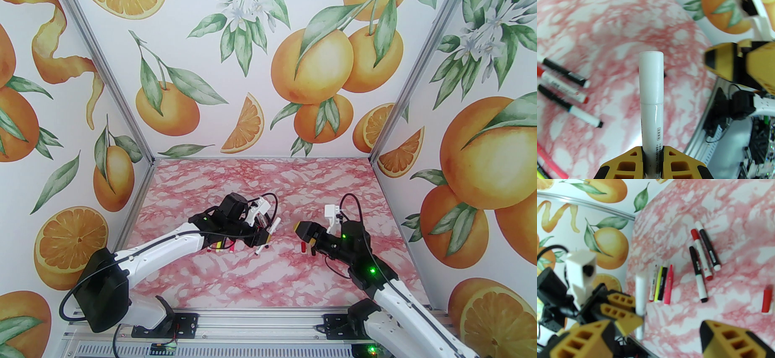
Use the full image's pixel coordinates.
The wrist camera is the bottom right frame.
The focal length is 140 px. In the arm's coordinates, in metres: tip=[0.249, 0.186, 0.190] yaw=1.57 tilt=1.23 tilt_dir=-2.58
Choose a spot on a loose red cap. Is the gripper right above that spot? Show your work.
Loose red cap: at (766, 301)
Going straight down, the gripper lands at: (747, 315)
Offset right in the picture ≈ 0.045 m
Offset up in the picture ≈ 0.013 m
Picture right, in the arm's axes = (cos(yaw), sin(yaw)) = (cos(1.57), sin(1.57)) = (0.001, 1.000)
Picture up, in the arm's axes = (-sin(yaw), cos(yaw)) = (-1.000, 0.001)
Move = offset right × picture right + offset up × picture up = 0.045 × (0.001, 1.000) + 0.013 × (-1.000, 0.001) = (-0.013, 0.045) m
Target = tip + move = (0.249, 0.186) + (-0.013, 0.045) = (0.236, 0.231) m
Length of the move = √((-0.013)² + 0.045²) = 0.047 m
Lined up (within 0.02 m)? 0.047 ≥ 0.02, so no
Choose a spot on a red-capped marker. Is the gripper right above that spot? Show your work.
Red-capped marker: at (700, 254)
Going straight down, the gripper lands at: (747, 315)
Offset right in the picture ≈ -0.078 m
Offset up in the picture ≈ 0.150 m
Picture right, in the arm's axes = (cos(yaw), sin(yaw)) = (cos(1.57), sin(1.57)) = (0.001, 1.000)
Picture up, in the arm's axes = (-sin(yaw), cos(yaw)) = (-1.000, 0.001)
Move = offset right × picture right + offset up × picture up = -0.078 × (0.001, 1.000) + 0.150 × (-1.000, 0.001) = (-0.150, -0.078) m
Target = tip + move = (0.249, 0.186) + (-0.150, -0.078) = (0.099, 0.108) m
Length of the move = √((-0.150)² + (-0.078)²) = 0.169 m
Lined up (within 0.02 m)? 0.169 ≥ 0.02, so no
